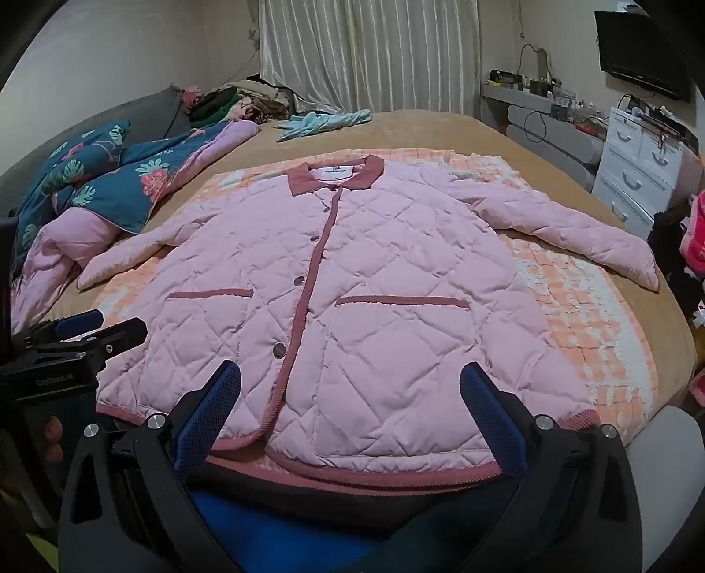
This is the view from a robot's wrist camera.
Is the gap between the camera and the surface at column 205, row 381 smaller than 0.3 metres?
yes

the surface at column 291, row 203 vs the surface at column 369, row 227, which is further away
the surface at column 291, row 203

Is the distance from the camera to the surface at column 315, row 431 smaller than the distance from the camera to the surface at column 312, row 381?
yes

